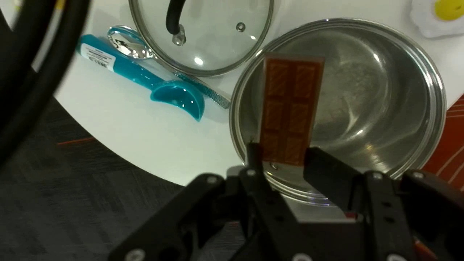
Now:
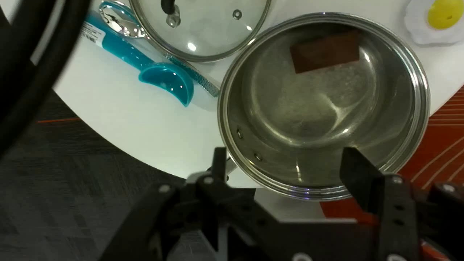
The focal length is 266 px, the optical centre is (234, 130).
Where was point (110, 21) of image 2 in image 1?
[119, 46]
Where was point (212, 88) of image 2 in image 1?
[223, 100]
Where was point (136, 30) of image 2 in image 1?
[144, 52]
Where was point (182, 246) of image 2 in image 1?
[206, 255]
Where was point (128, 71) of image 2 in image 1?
[140, 92]
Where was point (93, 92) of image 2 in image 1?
[108, 114]
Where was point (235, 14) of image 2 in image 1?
[238, 27]
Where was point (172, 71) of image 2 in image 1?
[182, 88]
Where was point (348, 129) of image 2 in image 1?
[363, 130]
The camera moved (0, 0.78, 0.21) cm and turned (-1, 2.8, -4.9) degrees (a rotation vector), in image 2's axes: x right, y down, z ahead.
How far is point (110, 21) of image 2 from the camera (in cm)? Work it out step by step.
Same point in image 1: (119, 46)
Lens distortion: small
Corrected for the turn = (119, 46) rotated by (1, -2.8, 4.9) degrees = (111, 29)
Shift in y = 29 - 21 = 8 px, too small to triangulate
Depth ≈ 32.0 cm
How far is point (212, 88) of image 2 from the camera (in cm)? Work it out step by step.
Same point in image 1: (223, 100)
Lens distortion: small
Corrected for the turn = (223, 100) rotated by (1, -2.8, 4.9) degrees = (213, 94)
Shift in y = 94 - 88 = 6 px, too small to triangulate
Depth ≈ 34.8 cm
